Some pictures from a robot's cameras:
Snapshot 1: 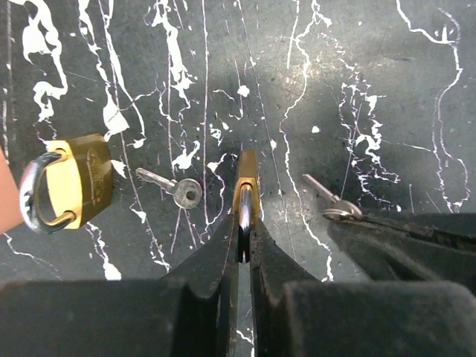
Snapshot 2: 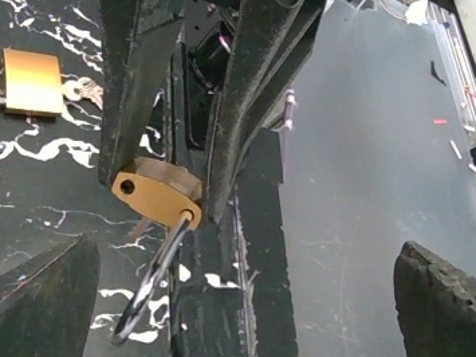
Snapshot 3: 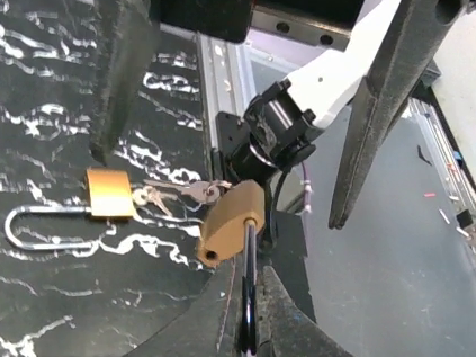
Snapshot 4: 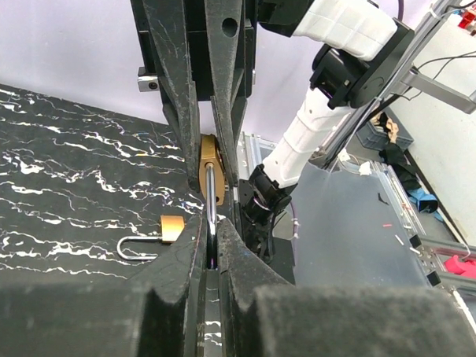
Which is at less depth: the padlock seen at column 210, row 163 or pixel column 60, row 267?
The padlock seen at column 210, row 163.
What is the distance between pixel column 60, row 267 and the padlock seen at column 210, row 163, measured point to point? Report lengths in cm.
47.7 centimeters.
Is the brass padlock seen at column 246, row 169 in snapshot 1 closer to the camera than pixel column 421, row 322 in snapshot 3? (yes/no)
Yes.
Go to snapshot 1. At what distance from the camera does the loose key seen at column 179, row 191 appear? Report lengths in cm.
20.5 centimeters.
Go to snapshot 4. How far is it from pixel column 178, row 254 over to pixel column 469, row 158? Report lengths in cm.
287.9 centimeters.
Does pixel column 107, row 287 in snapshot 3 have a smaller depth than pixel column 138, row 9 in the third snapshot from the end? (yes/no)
No.
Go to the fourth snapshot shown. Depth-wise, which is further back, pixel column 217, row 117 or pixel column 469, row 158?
Pixel column 469, row 158.
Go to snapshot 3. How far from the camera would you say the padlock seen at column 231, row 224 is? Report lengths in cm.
17.9 centimeters.
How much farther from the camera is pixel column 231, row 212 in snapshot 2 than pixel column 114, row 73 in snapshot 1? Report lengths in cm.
36.8 centimeters.
